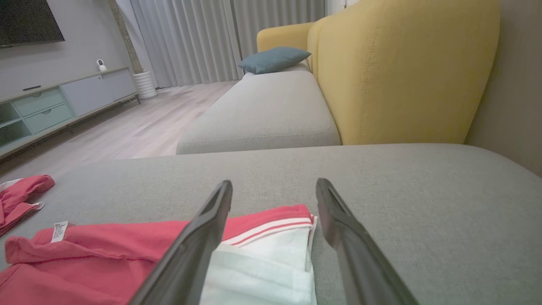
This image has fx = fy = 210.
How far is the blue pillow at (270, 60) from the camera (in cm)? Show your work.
Actual size ≈ 52.0 cm
Endpoints: (243, 69), (304, 50)
Size in the image = √((304 − 243)² + (69 − 50)²) = 64 px
Depth = focal length × actual size ÷ size in the image = 210 × 52.0 ÷ 64 = 170.6 cm
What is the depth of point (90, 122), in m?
2.43
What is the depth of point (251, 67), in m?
1.66
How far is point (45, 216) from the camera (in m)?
0.37
